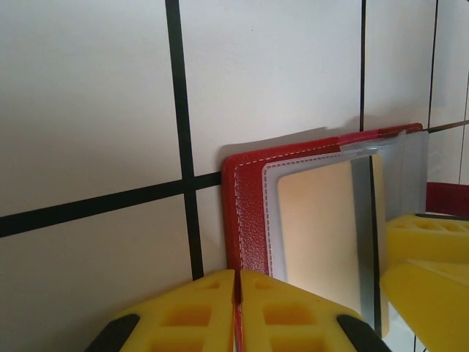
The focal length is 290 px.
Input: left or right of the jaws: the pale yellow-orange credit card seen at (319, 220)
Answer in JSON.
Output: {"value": "right"}
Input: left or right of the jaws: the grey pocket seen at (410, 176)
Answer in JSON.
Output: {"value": "right"}
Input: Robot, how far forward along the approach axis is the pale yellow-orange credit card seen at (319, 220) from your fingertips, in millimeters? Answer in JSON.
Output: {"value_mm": 22}
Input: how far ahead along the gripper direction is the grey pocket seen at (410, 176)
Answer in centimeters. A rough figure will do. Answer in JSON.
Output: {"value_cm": 8}
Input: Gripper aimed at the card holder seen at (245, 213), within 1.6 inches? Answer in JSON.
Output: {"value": true}
